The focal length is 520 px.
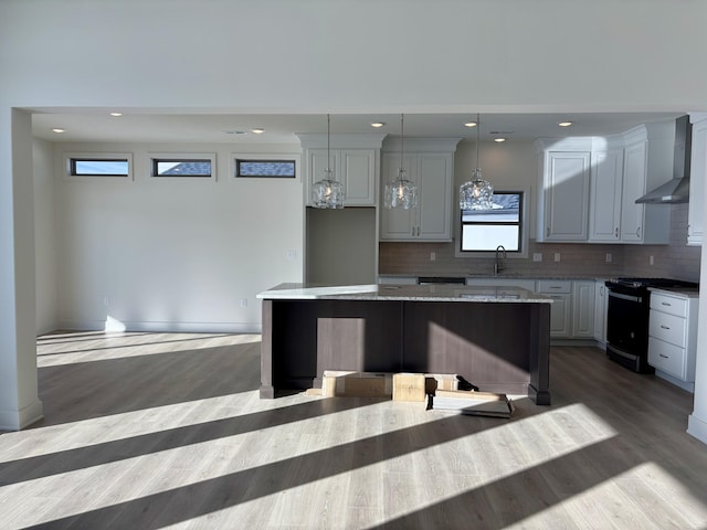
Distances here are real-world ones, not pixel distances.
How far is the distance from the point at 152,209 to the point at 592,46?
5.98m

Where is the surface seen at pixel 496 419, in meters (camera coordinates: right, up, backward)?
(1.11, -1.19, -4.04)

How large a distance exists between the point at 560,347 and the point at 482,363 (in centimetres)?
247

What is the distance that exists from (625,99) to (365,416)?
2.92 meters

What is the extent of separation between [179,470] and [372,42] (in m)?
3.02

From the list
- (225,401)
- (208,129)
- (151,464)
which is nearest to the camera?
(151,464)

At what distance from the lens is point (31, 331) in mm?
3986

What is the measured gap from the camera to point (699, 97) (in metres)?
3.45

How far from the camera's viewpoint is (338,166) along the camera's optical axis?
675 cm

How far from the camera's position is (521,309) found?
4.68m

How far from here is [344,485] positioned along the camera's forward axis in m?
2.95

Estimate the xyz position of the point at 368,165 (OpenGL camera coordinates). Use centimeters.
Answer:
(19, 129, -674)

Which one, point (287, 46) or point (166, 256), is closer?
point (287, 46)

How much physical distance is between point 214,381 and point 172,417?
1003mm

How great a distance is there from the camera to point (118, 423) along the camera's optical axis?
12.8 feet

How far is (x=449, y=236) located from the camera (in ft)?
22.7

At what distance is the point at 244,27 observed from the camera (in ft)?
11.7

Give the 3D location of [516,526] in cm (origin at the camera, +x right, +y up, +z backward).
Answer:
(80, -128, -255)

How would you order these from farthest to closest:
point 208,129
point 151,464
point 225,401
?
point 208,129 > point 225,401 > point 151,464

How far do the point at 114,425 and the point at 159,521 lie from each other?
59.9 inches

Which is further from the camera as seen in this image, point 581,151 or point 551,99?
point 581,151

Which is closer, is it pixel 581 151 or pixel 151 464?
pixel 151 464

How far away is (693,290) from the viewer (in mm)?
4953
